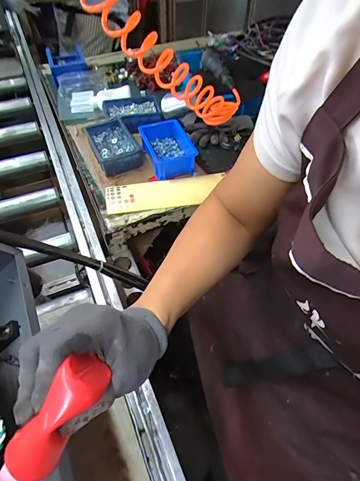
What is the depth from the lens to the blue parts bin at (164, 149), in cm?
74.8
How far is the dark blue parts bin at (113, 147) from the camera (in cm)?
76.2
